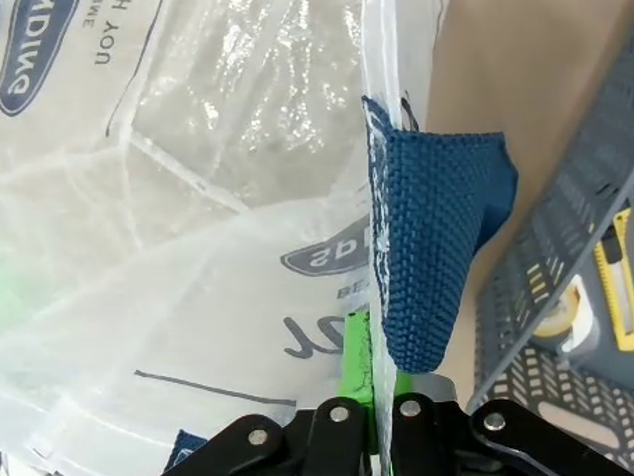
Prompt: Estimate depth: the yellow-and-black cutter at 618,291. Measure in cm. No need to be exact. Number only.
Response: 34

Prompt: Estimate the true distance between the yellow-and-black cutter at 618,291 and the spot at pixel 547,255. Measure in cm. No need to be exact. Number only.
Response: 12

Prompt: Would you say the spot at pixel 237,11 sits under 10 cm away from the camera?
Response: Nope

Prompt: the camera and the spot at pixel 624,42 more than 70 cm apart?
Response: Nope

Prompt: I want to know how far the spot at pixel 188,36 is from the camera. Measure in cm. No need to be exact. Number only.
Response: 31

